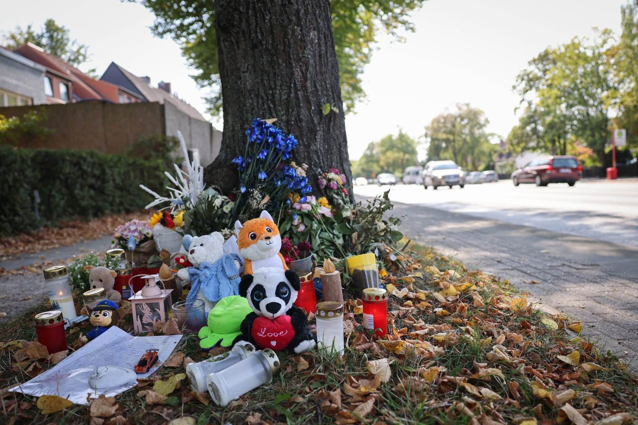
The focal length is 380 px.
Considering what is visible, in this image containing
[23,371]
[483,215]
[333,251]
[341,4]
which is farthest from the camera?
[483,215]

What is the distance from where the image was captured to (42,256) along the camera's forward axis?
6.08 meters

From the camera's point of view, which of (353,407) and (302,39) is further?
(302,39)

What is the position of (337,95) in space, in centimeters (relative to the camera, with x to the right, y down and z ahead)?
(19, -121, 395)

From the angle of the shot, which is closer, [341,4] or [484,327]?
[484,327]

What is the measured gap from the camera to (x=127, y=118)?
11.2m

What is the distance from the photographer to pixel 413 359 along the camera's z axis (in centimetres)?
201

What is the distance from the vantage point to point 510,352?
83.0 inches

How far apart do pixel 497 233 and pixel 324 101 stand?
441 centimetres

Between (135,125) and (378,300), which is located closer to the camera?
(378,300)

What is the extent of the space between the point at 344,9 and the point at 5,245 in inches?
306

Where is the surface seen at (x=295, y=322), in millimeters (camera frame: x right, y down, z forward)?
(-127, 606, 2096)

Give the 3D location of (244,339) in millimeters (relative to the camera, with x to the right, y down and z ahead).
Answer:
(-427, 725, 2186)

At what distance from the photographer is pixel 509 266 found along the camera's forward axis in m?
4.31

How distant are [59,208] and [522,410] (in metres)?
9.76

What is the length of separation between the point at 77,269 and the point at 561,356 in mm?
3559

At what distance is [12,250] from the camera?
667cm

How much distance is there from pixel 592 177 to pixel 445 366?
35780 mm

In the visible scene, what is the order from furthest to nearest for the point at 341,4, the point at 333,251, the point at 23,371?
1. the point at 341,4
2. the point at 333,251
3. the point at 23,371

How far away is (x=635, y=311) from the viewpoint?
9.31 ft

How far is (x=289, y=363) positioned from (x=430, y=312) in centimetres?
113

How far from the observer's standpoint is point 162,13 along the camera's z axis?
25.2ft

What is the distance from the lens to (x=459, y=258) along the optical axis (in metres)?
4.64
